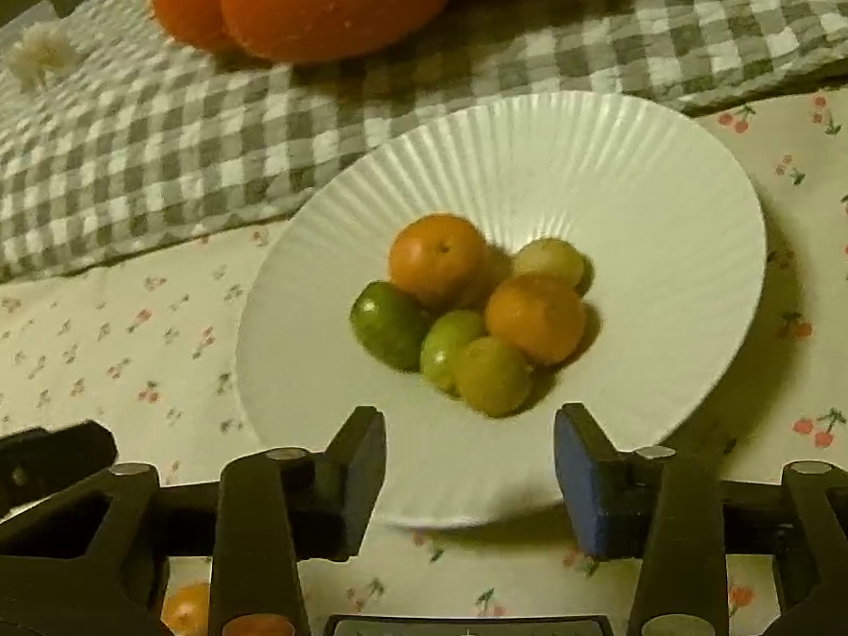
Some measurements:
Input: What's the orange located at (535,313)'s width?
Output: 3.6cm
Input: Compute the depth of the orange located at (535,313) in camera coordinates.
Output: 25.4cm
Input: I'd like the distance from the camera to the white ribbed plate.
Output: 30.5cm
